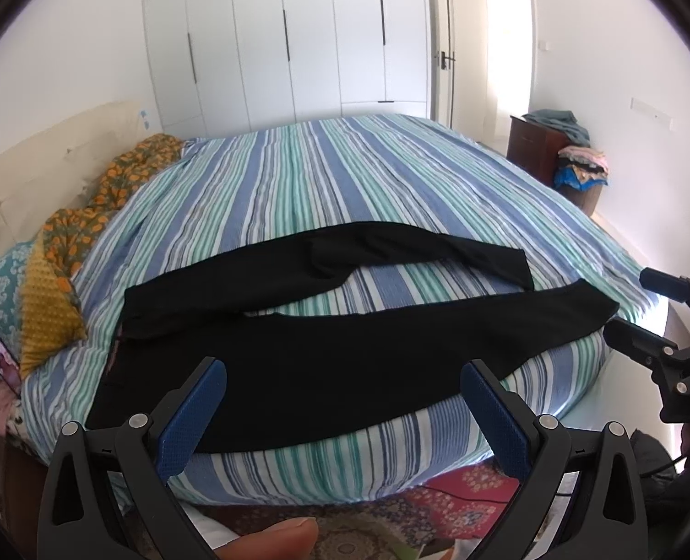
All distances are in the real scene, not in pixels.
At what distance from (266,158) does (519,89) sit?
285.2cm

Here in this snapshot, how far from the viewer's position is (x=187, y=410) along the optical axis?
0.246 feet

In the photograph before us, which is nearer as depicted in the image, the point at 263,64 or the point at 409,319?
the point at 409,319

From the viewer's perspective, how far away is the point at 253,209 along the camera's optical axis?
72.6 centimetres

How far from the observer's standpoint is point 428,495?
549 millimetres

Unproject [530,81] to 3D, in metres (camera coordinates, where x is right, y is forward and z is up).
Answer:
(1.797, 1.741, 1.917)

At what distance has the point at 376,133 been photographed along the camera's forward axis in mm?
1210

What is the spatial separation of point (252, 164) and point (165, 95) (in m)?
1.696

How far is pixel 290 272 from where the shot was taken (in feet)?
1.694

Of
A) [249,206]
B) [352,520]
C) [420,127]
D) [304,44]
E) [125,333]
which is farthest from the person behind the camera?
[304,44]

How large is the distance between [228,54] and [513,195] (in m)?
2.297

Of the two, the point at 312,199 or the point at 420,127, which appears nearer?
the point at 312,199

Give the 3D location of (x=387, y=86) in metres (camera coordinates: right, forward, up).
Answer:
(0.375, 2.025, 1.706)

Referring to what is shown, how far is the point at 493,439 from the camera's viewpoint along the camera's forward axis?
0.075 m

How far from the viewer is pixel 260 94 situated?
1.890 metres

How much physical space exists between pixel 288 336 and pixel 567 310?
1.560 ft

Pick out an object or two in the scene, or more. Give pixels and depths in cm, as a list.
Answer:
- striped bed (327, 183): 81.2 cm

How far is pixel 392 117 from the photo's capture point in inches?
61.74
